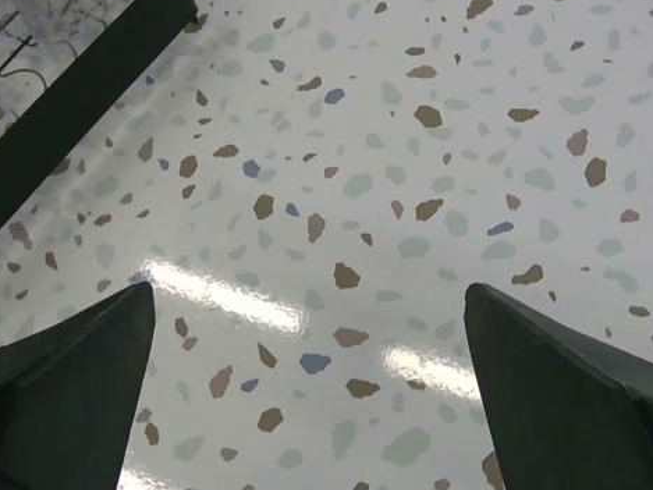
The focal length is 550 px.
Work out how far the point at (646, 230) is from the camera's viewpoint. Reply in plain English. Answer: The point at (646, 230) is at a depth of 32.5 centimeters.
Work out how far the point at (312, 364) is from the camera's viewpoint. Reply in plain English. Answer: The point at (312, 364) is at a depth of 33.2 centimeters.
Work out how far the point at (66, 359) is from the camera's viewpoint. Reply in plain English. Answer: The point at (66, 359) is at a depth of 9.7 centimeters.
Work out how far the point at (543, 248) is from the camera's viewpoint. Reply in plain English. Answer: The point at (543, 248) is at a depth of 33.2 centimeters.
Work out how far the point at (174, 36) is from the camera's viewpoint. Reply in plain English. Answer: The point at (174, 36) is at a depth of 42.2 centimeters.
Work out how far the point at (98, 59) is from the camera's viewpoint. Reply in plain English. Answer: The point at (98, 59) is at a depth of 37.5 centimeters.
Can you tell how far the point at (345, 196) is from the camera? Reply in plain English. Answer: The distance from the camera to the point at (345, 196) is 36.9 centimeters.
